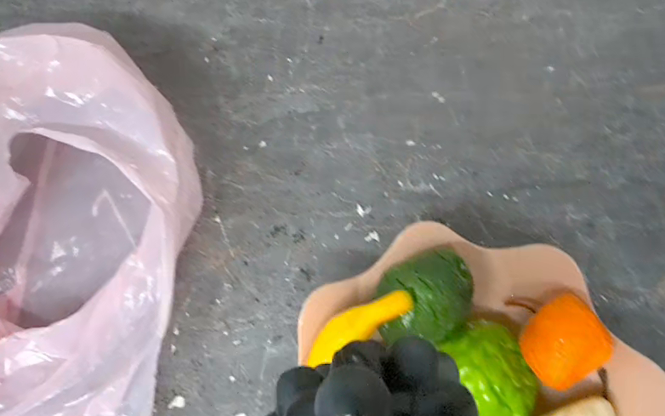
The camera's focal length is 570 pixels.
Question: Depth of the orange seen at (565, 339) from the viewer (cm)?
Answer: The depth is 37.6 cm.

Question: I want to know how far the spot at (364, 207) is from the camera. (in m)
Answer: The spot at (364, 207) sits about 0.507 m away.

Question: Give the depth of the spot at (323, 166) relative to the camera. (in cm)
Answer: Around 52.3 cm.

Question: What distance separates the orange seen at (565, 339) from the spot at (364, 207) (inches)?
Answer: My estimate is 7.6 in.

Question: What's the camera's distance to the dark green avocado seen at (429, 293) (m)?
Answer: About 0.388 m from the camera.

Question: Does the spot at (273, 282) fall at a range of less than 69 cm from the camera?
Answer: Yes.

